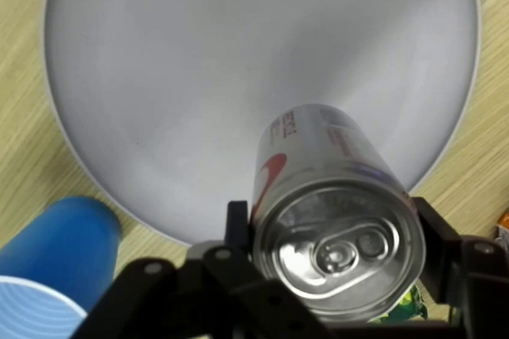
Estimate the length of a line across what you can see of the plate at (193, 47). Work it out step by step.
Actual span ~ 26.2 cm
Opposite edges: (53, 103), (466, 103)
Span in the image = 466 - 53 = 413 px
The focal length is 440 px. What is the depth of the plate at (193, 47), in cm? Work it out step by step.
Distance from the camera = focal length * actual span / span in the image = 440 * 26.2 / 413 = 27.9 cm
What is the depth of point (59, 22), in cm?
26.1
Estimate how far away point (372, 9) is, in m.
0.273
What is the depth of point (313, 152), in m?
0.158
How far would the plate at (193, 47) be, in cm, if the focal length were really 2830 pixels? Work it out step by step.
Distance from the camera = focal length * actual span / span in the image = 2830 * 26.2 / 413 = 179.5 cm
